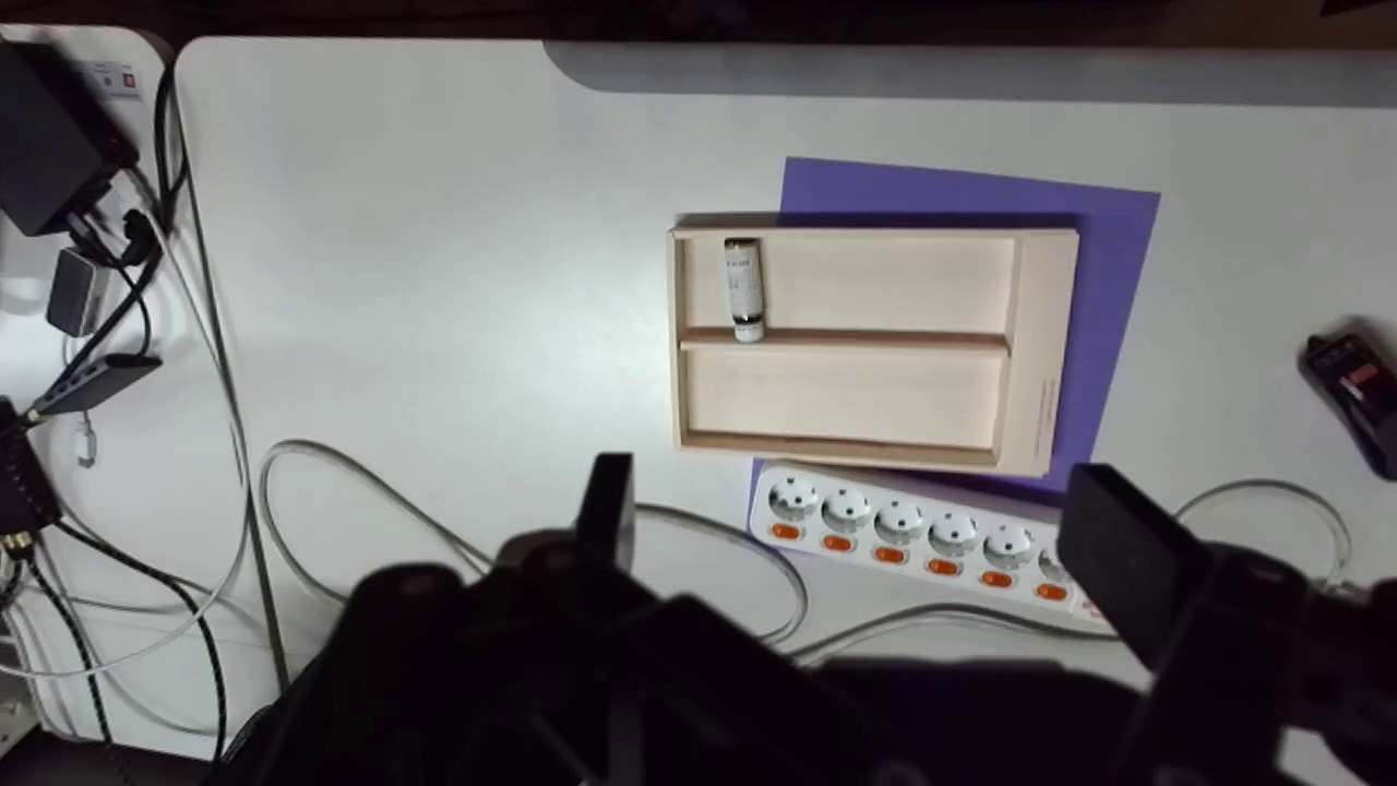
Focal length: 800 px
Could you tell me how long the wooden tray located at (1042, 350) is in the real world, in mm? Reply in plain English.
The true length of the wooden tray located at (1042, 350), not its pixel size, is 294 mm.
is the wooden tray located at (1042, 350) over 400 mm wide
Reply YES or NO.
NO
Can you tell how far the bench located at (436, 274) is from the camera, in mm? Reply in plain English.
Looking through the camera, the bench located at (436, 274) is about 662 mm away.
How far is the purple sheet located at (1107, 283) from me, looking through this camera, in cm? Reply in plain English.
The purple sheet located at (1107, 283) lies at roughly 57.6 cm from the camera.
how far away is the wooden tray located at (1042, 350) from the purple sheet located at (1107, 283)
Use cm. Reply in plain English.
The vector from the purple sheet located at (1107, 283) to the wooden tray located at (1042, 350) has a length of 6.5 cm.
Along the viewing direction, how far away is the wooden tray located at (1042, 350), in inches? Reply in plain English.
From the lens, the wooden tray located at (1042, 350) is about 23.1 in away.
